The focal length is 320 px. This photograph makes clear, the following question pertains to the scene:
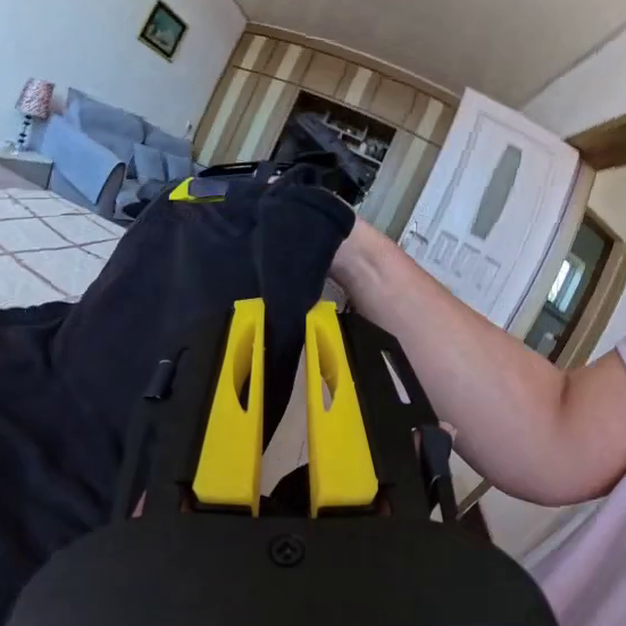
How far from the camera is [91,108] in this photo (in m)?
1.712

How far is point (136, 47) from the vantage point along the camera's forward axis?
1.921 m

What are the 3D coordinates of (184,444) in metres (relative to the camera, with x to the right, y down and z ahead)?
(-0.030, 0.031, 0.068)

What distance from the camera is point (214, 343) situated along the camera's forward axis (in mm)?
96

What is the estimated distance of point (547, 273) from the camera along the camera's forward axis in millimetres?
1872

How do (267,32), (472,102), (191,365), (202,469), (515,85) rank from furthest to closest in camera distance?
(267,32) > (515,85) > (472,102) > (191,365) > (202,469)

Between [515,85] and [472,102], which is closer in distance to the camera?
[472,102]

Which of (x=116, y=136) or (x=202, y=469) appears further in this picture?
(x=116, y=136)

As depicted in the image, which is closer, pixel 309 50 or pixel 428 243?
pixel 428 243

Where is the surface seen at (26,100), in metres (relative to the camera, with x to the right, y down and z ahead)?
(-1.828, -1.411, 1.238)

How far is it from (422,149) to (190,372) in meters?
3.996

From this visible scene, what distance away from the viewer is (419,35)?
2.193 meters

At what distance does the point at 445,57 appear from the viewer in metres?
2.344

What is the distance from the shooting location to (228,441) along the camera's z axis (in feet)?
0.232

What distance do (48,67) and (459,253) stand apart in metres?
3.166

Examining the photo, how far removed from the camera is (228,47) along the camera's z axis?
295.6 centimetres

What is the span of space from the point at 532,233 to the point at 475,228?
416 millimetres

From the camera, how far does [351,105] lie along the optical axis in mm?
3215

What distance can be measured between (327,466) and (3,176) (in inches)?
57.62

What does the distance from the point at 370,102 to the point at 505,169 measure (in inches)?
83.68

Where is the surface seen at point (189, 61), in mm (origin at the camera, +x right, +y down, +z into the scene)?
(-1243, -2688, 2593)

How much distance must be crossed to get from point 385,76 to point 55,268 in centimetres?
392.2

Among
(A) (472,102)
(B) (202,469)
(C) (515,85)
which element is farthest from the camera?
(C) (515,85)
